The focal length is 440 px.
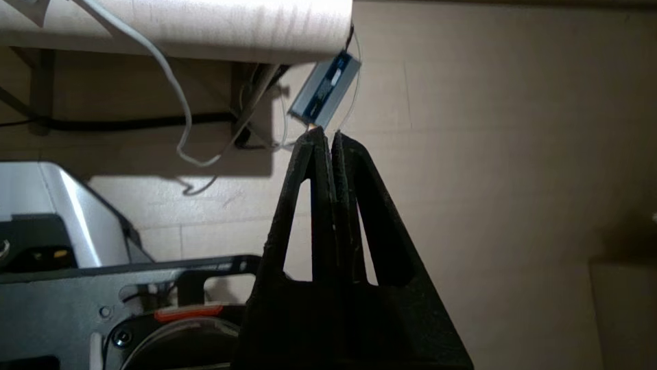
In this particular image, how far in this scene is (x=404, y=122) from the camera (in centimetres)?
116.1

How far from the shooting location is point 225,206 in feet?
3.34

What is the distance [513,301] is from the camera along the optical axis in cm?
120.2

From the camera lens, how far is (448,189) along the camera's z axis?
116.9cm

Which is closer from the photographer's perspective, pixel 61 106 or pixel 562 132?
pixel 61 106

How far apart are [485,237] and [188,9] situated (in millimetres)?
1041

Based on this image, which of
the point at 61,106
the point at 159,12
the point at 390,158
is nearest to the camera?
the point at 159,12

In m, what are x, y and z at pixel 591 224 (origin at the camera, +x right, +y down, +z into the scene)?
(0.715, 0.106, 1.267)

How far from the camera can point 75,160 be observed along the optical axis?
91.5cm

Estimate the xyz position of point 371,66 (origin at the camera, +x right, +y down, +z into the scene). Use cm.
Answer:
(11.1, -31.3, 116.6)

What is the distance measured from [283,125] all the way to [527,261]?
0.73 m

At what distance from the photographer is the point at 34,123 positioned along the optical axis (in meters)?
0.91

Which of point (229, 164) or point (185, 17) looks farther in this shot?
point (229, 164)

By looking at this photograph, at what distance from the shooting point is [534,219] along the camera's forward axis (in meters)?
1.22

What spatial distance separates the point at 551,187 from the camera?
4.059ft

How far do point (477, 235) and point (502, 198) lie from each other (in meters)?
0.12

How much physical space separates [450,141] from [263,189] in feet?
1.67
